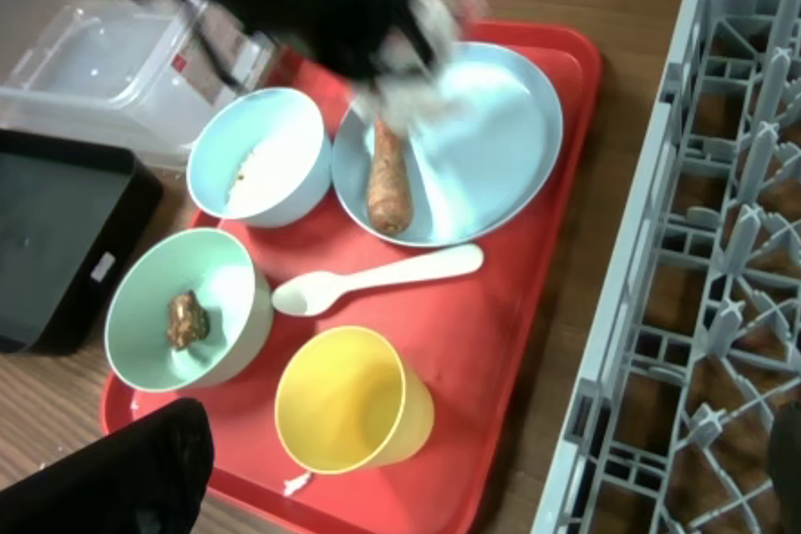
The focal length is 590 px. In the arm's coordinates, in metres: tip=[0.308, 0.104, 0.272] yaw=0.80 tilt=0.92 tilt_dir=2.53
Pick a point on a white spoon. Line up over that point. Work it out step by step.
White spoon: pixel (378, 274)
Spot straight below the gripper: (580, 486)
Gap right in the picture ≈ -0.139 m
Gap up in the picture ≈ 0.142 m
Picture right, in the arm's axes = (cos(yaw), sin(yaw)) = (cos(0.80), sin(0.80)) = (0.697, 0.717)
Picture up, in the arm's axes = (-sin(yaw), cos(yaw)) = (-0.717, 0.697)
Move = gap right × picture right + gap up × picture up = -0.139 × (0.697, 0.717) + 0.142 × (-0.717, 0.697) = (-0.199, -0.001) m
Goal = tip + move = (0.308, 0.104) + (-0.199, -0.001) = (0.109, 0.103) m
Distance to move = √((-0.199)² + (-0.001)²) = 0.199 m
Already lined up (within 0.02 m)? 0.199 ≥ 0.02, so no
